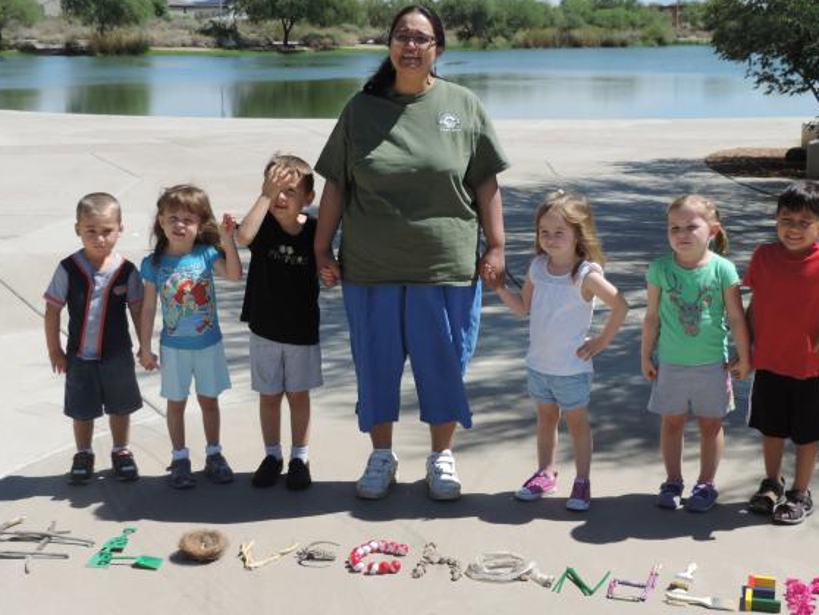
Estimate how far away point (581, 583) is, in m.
3.875
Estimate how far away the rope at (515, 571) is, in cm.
396.5
